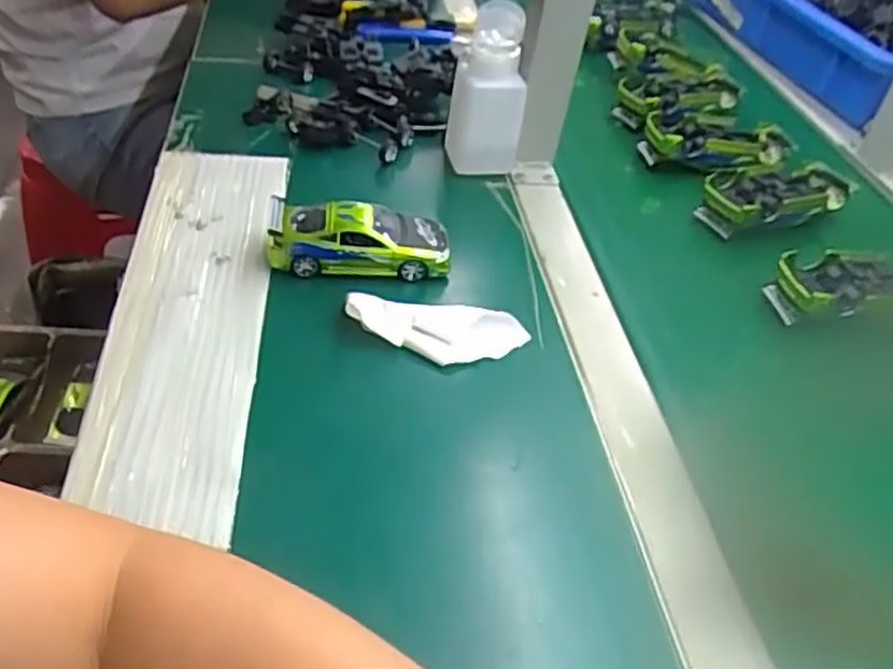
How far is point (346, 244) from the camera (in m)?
0.536
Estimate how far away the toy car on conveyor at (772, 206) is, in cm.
63.0
